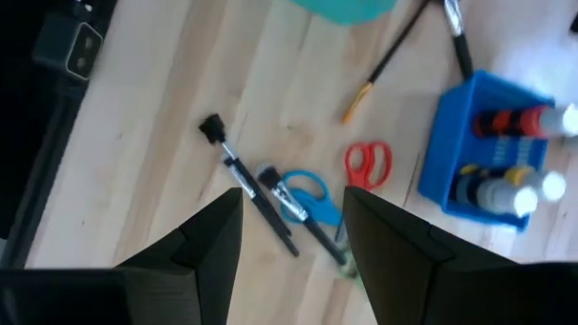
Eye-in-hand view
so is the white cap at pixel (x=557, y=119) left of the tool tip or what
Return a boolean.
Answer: false
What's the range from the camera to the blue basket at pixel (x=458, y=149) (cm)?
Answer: 31.7 cm
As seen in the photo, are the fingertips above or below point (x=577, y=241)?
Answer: above
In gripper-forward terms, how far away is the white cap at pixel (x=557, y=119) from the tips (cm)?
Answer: 19.2 cm
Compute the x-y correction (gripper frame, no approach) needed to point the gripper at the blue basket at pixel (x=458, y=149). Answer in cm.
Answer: right 17.8 cm, down 5.4 cm
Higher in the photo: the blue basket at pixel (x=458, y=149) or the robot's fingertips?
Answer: the blue basket at pixel (x=458, y=149)
